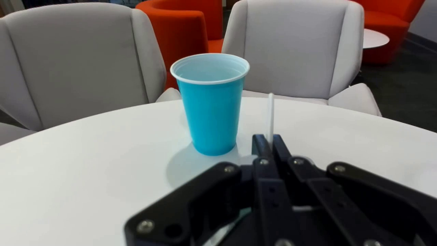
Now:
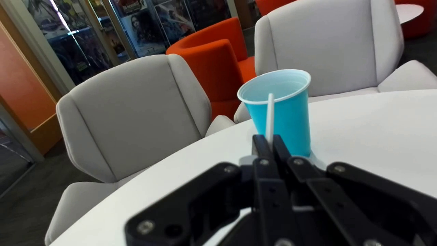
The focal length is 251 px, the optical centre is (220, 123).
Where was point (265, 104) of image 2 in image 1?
[196, 84]
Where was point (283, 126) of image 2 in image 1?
[211, 111]
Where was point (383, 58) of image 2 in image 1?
[340, 75]
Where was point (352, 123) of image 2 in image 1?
[284, 126]
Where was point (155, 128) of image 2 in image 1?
[100, 84]
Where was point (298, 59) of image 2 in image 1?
[265, 53]
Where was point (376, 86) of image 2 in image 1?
[327, 99]
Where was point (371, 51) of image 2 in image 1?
[331, 65]
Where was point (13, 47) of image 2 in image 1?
out of view
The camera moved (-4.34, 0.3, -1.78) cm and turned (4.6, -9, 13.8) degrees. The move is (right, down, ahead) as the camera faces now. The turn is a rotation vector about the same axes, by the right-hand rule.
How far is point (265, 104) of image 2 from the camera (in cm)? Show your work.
In image 1: (196, 84)
Lens distortion: small
Without the rotation = (196, 84) rotated by (-4.6, 9, -13.8) degrees = (229, 106)
Shift in x = 229 - 265 = -36 px
Pixels from centre = 229 - 220 = 9 px
Depth = (focal length · move right - pixels from centre · move ahead) / shift = (251 · (-4.34) - 9 · (-1.78)) / (-36) = (-1089.34 - (-16.02)) / (-36) = -1073.32 / (-36) = 29.8 cm
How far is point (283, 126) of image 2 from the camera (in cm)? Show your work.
In image 1: (211, 111)
Lens distortion: small
Without the rotation = (211, 111) rotated by (-4.6, 9, -13.8) degrees = (250, 129)
Shift in x = 250 - 283 = -33 px
Pixels from centre = 250 - 220 = 30 px
Depth = (focal length · move right - pixels from centre · move ahead) / shift = (251 · (-4.34) - 30 · (-1.78)) / (-33) = (-1089.34 - (-53.4)) / (-33) = -1035.94 / (-33) = 31.4 cm
